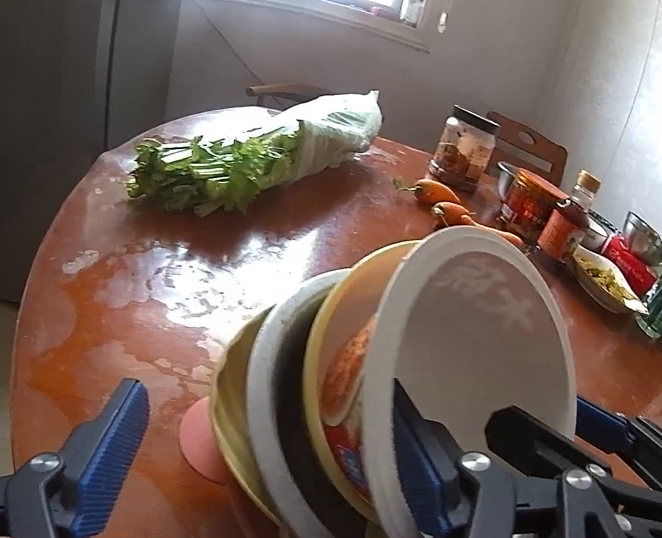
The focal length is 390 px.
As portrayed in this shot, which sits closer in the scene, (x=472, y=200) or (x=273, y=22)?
(x=472, y=200)

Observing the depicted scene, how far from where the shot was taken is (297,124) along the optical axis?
1.245 feet

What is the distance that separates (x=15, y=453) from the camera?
118 millimetres

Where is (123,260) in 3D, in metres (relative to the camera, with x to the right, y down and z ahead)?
(-0.150, -0.007, 0.251)

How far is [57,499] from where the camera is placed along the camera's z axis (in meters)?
0.055

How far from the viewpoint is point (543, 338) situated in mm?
141

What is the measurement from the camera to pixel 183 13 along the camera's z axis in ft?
3.519

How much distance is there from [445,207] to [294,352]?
39.3cm

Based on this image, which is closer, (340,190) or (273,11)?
(340,190)

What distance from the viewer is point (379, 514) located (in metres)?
0.077

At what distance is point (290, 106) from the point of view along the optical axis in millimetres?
1312

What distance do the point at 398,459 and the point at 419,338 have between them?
0.058 metres

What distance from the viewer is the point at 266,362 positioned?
11.1cm

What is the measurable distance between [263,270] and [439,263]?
0.668 ft

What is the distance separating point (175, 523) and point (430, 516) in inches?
4.70

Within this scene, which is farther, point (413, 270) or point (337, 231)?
point (337, 231)

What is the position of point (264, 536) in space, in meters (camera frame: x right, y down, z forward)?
(-0.020, 0.096, 0.113)

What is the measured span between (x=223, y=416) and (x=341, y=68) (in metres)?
1.423

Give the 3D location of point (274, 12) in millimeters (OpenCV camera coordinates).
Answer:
(-160, -914, 1144)

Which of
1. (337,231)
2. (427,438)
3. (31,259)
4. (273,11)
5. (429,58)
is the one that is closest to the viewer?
(427,438)

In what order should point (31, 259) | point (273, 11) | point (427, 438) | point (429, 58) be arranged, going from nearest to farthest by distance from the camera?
point (427, 438) < point (31, 259) < point (273, 11) < point (429, 58)

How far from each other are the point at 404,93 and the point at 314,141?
1175 millimetres

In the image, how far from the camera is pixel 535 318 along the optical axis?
0.461ft
